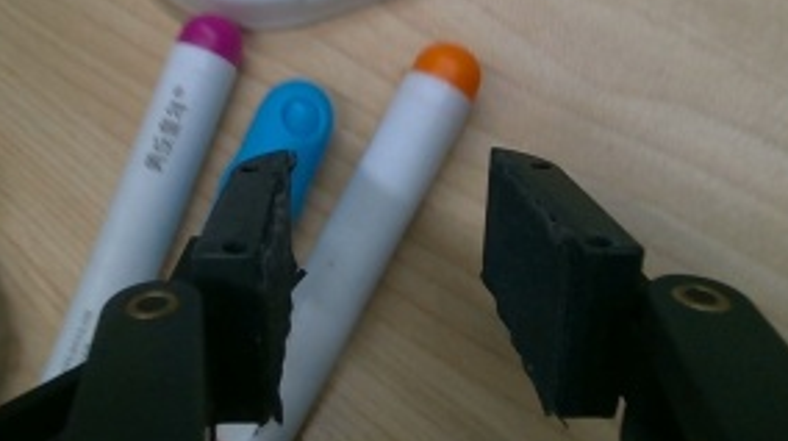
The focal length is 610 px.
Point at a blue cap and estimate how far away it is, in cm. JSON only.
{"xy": [295, 115], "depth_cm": 12.3}
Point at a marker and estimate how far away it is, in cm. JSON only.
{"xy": [428, 109], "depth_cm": 11.9}
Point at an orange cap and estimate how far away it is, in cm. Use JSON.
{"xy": [445, 59], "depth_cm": 12.2}
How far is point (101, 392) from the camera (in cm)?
5.5
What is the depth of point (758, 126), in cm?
12.3
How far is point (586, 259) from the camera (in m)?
0.069
